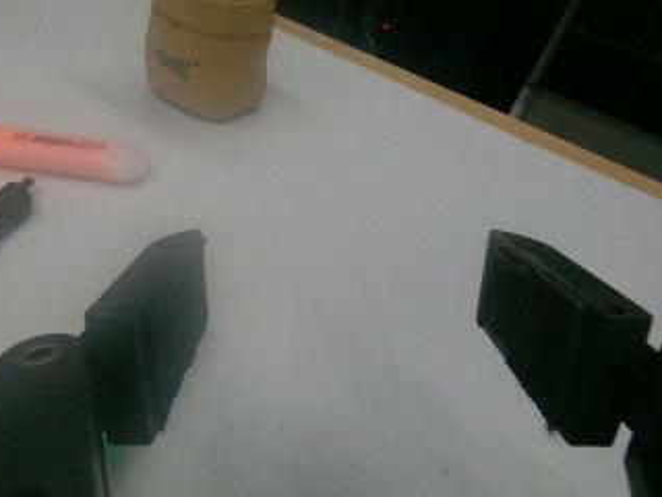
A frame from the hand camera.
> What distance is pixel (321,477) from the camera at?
Roughly 14.6 centimetres.
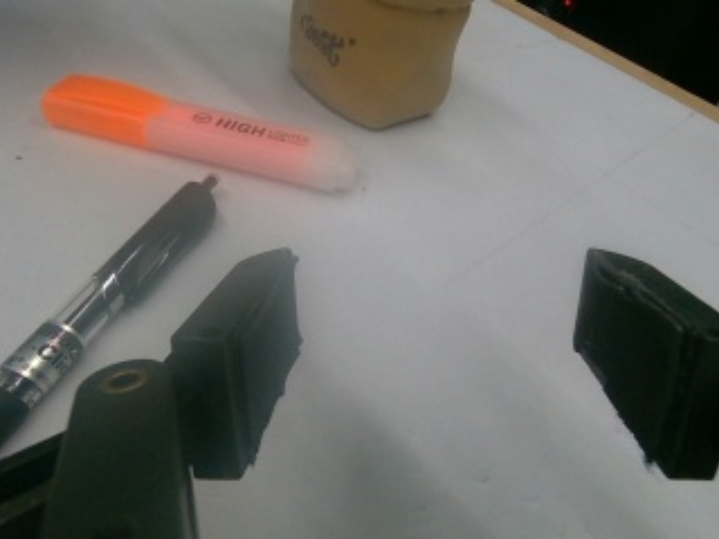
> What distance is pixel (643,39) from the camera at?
Roughly 141.8 centimetres.
